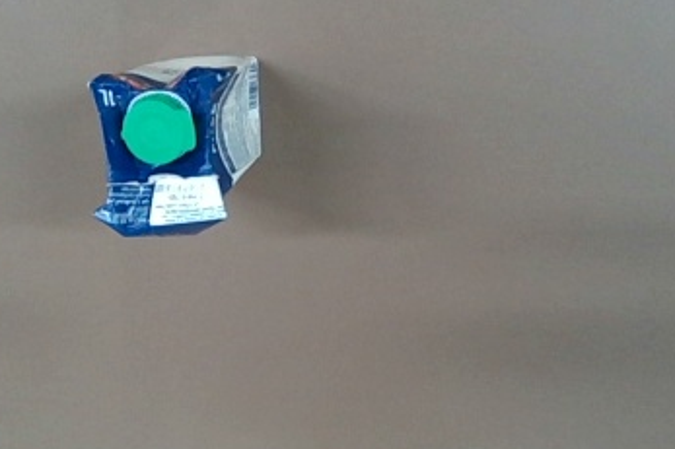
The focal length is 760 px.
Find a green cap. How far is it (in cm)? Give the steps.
Pixel: (158, 127)
Edge pixels: (158, 92), (158, 164)
Span in the image = 164 - 92 = 72 px
Physical span ≈ 3.3 cm
Distance from the camera = focal length * physical span / span in the image = 760 * 3.3 / 72 = 34.8 cm
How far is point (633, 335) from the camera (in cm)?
56.9
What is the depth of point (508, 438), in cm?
59.2
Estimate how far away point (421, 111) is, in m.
0.534
